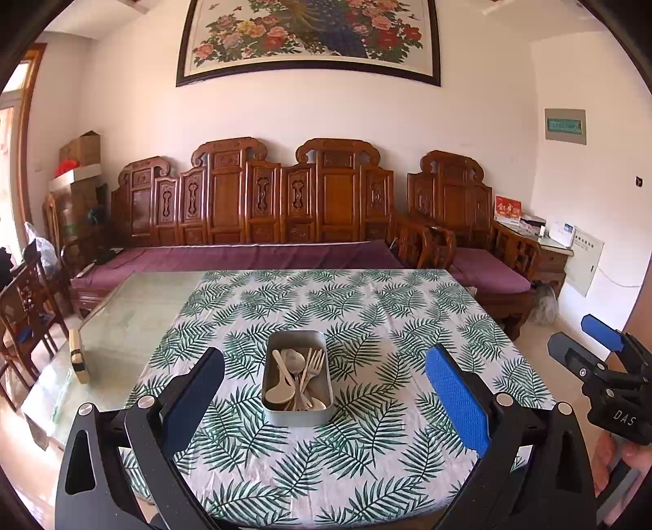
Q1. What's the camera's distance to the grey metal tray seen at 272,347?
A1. 1.7 feet

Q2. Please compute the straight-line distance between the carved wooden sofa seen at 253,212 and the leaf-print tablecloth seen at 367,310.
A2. 3.5 feet

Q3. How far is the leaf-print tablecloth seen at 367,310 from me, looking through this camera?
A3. 2.3 feet

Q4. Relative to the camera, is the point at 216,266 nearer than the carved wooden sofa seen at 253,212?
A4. yes

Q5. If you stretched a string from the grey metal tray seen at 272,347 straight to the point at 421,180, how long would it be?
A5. 4.7 feet

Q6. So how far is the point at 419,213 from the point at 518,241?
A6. 2.3 feet

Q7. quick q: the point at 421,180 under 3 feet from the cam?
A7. no

